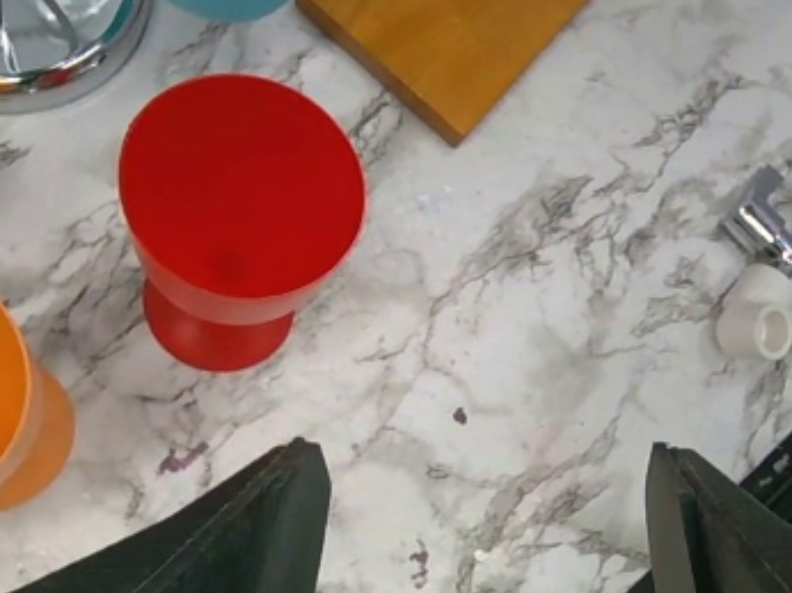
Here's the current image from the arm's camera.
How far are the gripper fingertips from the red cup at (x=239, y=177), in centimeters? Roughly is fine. 22 cm
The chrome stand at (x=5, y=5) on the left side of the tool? yes
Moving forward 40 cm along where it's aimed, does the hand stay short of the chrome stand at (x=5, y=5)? no
